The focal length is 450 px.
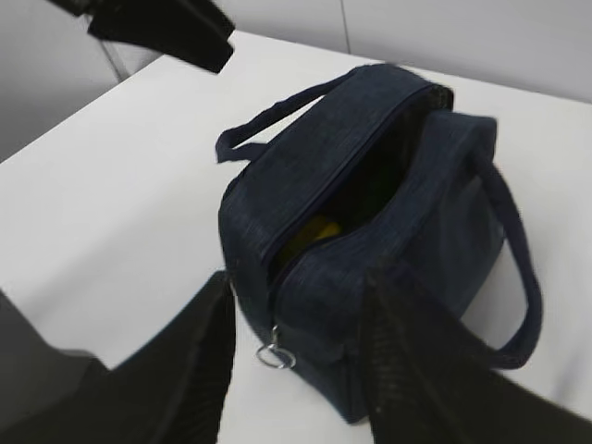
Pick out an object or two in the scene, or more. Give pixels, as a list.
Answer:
- lemon (319, 231)

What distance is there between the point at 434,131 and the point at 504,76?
0.40 m

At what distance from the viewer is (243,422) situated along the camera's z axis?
0.37 m

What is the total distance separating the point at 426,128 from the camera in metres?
0.31

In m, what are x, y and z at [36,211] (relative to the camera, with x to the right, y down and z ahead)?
(-0.360, 0.008, 0.630)

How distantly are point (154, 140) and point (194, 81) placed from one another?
15.8 cm

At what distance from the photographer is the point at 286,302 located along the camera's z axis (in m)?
0.24

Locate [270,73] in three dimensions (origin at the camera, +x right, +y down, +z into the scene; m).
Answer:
(-0.045, -0.215, 0.743)

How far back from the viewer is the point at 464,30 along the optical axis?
0.62 meters

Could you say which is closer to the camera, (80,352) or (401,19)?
(80,352)

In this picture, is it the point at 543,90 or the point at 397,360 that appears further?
the point at 543,90

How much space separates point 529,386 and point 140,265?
39.6 cm

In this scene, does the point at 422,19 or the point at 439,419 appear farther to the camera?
the point at 422,19

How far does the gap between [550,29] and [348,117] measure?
388 millimetres

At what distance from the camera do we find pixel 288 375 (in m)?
0.39

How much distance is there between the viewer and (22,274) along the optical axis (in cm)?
54.9

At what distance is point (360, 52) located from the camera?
0.77m

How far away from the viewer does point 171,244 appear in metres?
0.52
